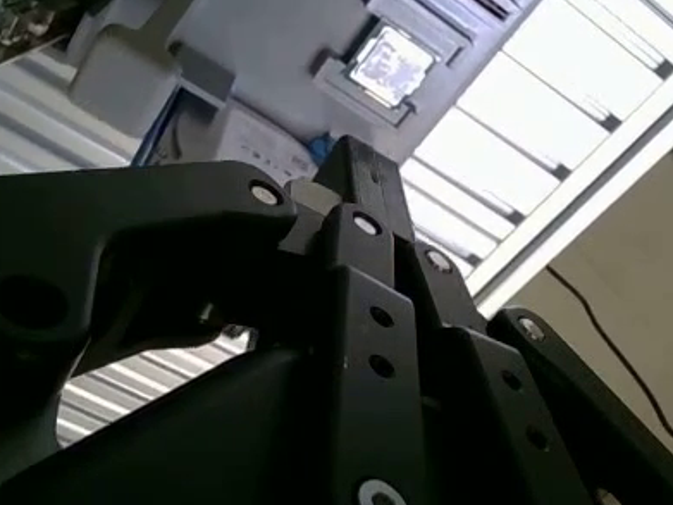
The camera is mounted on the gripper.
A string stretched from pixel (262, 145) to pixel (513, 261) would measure 19 centimetres.
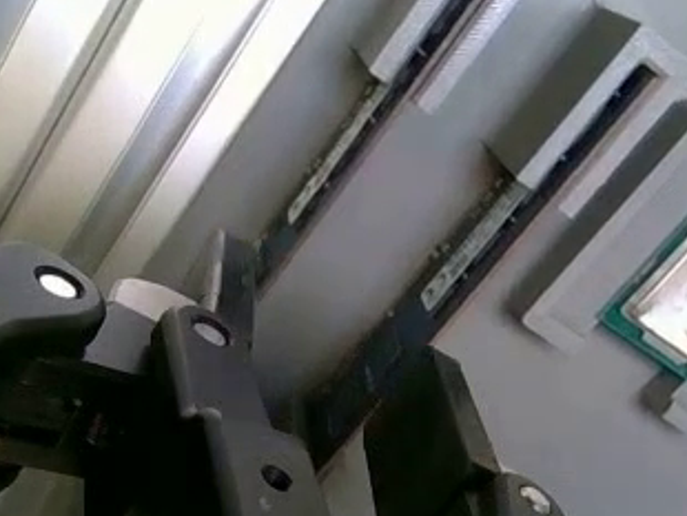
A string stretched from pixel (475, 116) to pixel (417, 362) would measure 6 centimetres.
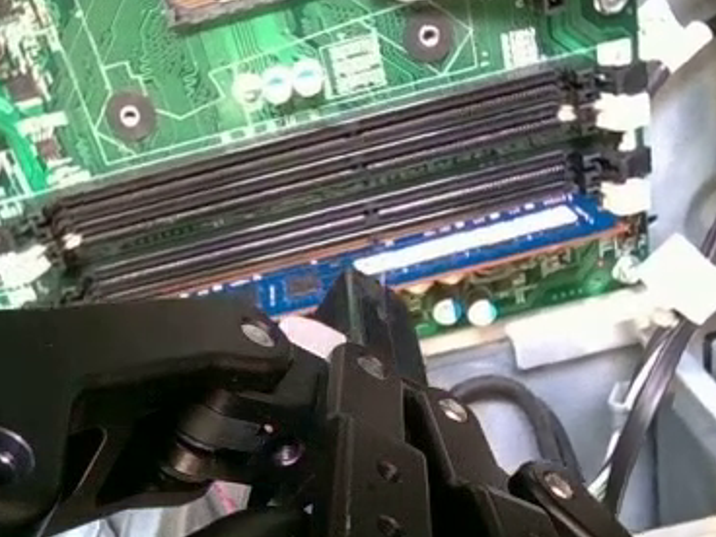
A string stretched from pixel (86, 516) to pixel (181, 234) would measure 12 centimetres.
